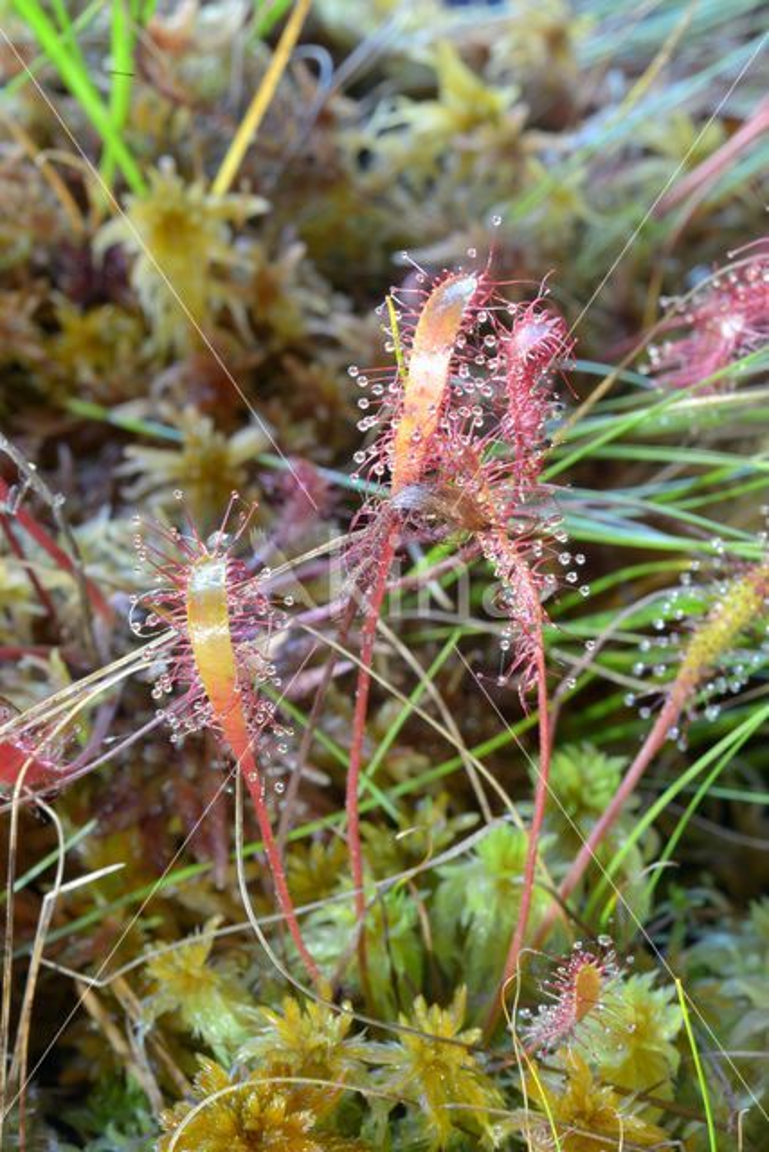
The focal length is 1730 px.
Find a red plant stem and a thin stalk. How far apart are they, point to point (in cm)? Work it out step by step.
Red plant stem: at (533, 837), depth ≈ 18.9 cm
Thin stalk: at (361, 733), depth ≈ 19.1 cm
Difference in the image plane ≈ 2.2 cm
Depth difference = 19.1 - 18.9 = 0.2 cm
Straight-line distance = sqrt(difference in the image plane^2 + depth difference^2) = sqrt(2.2^2 + 0.2^2) = 2.2 cm
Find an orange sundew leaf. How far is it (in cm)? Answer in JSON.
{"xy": [429, 375], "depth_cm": 17.2}
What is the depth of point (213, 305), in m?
0.287
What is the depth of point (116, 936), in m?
0.226
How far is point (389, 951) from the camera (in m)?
0.215
